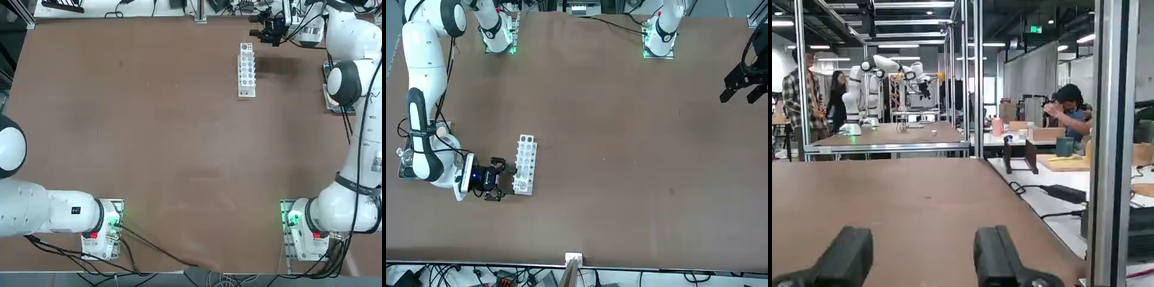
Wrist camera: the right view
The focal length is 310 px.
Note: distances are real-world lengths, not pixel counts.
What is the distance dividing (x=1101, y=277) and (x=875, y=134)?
9.191ft

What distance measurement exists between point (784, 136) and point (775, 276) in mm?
5166

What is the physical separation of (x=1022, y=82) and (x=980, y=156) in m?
5.326

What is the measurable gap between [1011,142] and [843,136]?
5.086 ft

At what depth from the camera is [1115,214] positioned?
44.3 cm

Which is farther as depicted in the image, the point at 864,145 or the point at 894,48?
the point at 894,48

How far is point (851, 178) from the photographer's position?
123.6 centimetres

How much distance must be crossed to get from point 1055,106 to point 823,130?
251.8 centimetres

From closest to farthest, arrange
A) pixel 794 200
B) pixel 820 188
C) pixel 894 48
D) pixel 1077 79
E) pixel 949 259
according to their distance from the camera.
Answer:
pixel 949 259 → pixel 794 200 → pixel 820 188 → pixel 894 48 → pixel 1077 79

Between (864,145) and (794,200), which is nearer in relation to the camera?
(794,200)

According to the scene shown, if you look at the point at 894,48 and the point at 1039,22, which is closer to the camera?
the point at 894,48

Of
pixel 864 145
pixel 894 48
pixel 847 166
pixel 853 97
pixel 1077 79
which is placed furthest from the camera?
pixel 1077 79

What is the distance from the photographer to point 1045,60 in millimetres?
6670

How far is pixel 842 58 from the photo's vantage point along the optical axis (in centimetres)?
582.7

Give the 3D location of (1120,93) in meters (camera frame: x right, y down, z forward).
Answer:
(0.210, -0.068, 0.424)

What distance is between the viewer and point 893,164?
1.497 m

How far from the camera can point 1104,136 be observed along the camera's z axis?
1.420 ft

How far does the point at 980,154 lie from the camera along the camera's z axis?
174.6cm

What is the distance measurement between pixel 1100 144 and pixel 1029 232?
0.332 metres

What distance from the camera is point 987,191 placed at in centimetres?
103.5

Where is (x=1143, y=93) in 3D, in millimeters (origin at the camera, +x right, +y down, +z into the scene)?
(2899, -819, 5143)

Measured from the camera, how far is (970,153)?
2.363 metres

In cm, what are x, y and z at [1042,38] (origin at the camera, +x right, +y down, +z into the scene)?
(168.1, -221.4, 663.8)
